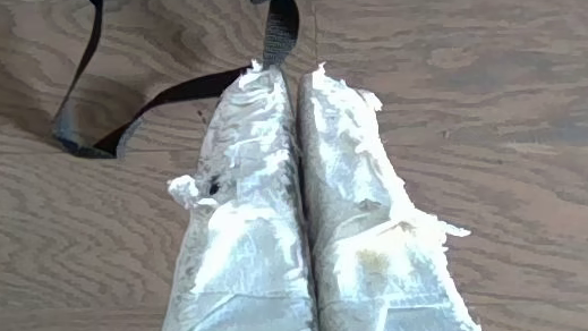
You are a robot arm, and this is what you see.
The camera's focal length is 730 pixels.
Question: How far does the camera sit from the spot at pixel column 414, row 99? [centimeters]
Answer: 59.9

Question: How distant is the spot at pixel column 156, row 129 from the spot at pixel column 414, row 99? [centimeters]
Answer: 21.1

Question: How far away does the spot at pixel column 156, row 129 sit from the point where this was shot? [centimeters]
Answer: 59.3

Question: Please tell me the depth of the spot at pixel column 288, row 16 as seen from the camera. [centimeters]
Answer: 53.8

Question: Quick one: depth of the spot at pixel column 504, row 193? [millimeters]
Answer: 597

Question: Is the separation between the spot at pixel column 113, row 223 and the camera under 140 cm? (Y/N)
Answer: Y

